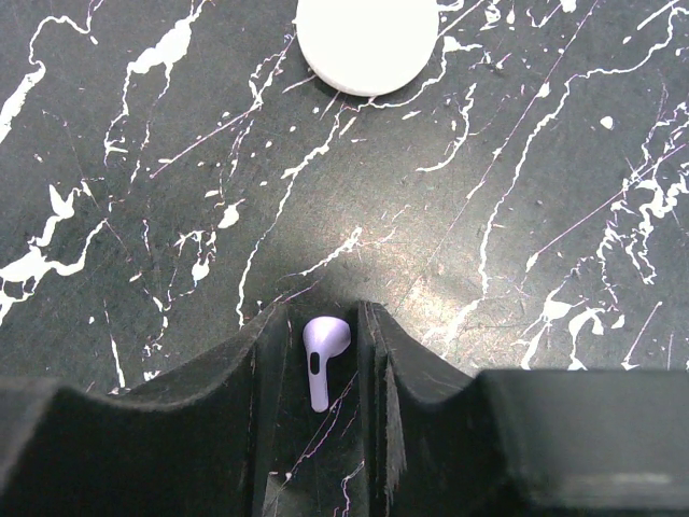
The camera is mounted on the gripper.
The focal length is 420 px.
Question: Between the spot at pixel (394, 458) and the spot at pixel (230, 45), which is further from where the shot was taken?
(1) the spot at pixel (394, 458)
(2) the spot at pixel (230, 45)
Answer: 2

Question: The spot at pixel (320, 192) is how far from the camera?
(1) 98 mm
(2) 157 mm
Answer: 2

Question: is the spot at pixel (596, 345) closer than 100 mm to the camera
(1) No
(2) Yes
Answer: 1

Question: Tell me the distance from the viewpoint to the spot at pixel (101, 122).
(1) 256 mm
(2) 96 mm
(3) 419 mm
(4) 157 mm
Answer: 4

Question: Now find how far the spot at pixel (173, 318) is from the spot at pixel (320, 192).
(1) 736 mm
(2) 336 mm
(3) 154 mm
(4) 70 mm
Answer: 4

